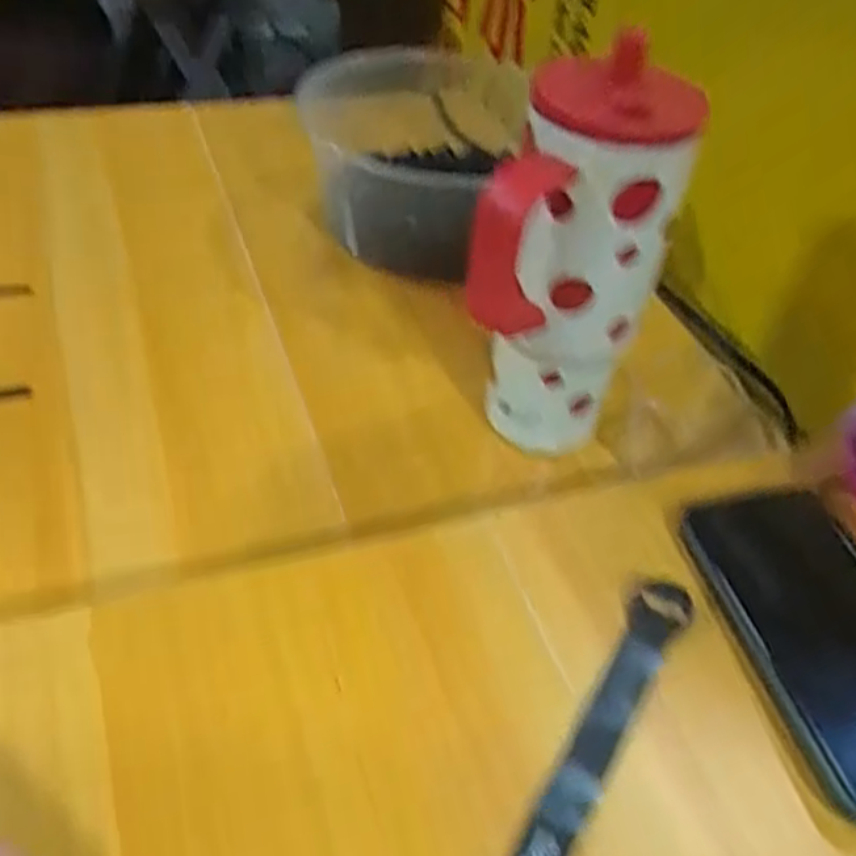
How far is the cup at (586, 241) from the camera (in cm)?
47.8
